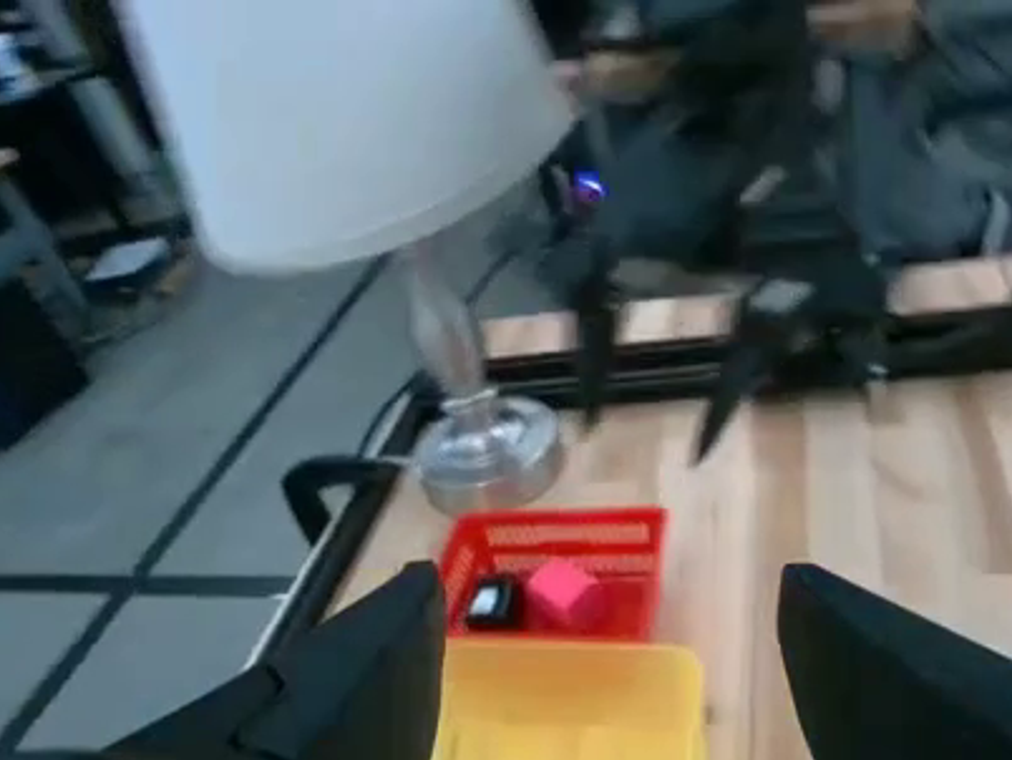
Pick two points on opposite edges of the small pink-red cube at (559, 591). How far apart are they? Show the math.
True span ≈ 5.7 cm
Edge pixels: (527, 576), (604, 614)
Apparent span = √((604 − 527)² + (614 − 576)²) = 86 px
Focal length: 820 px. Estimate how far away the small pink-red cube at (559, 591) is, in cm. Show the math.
Depth = focal length × true span / apparent span = 820 × 5.7 / 86 = 54.3 cm
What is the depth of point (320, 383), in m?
2.846
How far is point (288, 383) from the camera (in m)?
2.904
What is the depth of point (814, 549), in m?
0.557
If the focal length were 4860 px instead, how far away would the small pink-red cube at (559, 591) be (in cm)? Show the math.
Depth = focal length × true span / apparent span = 4860 × 5.7 / 86 = 322.1 cm
